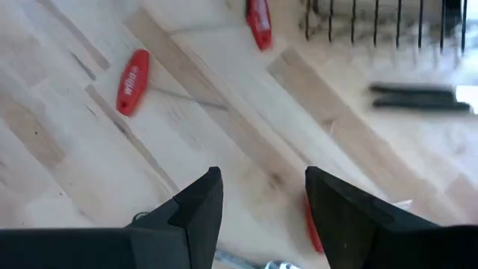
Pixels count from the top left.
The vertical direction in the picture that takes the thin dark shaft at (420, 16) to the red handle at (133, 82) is down.
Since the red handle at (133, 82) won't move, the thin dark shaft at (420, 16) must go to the left in the image to meet it.
